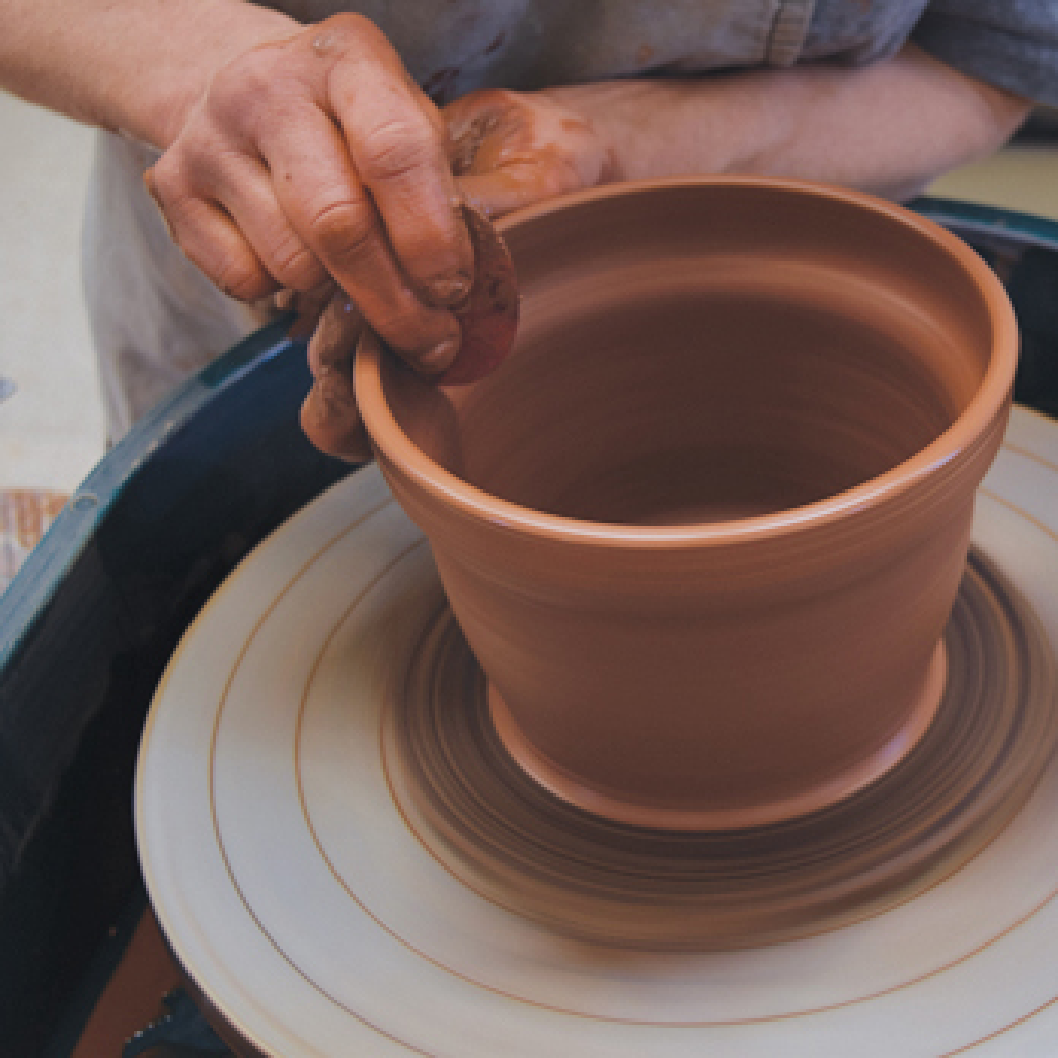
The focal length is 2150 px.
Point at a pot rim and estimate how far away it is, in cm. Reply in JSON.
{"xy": [725, 530], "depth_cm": 54.9}
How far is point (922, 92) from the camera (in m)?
0.814
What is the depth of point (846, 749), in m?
0.634
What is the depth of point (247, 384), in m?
0.742
